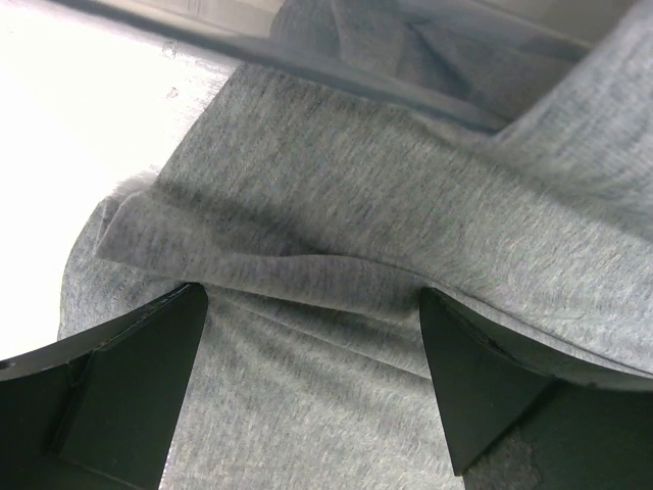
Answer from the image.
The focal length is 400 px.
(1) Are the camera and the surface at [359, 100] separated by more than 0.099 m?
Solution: Yes
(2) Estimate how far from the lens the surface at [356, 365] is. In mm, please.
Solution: 171 mm
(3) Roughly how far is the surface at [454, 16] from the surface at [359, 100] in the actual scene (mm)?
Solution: 38 mm
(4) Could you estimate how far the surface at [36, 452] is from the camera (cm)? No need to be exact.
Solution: 7 cm
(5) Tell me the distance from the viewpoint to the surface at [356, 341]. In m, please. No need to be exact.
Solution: 0.16 m
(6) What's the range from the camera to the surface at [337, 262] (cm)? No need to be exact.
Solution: 15 cm
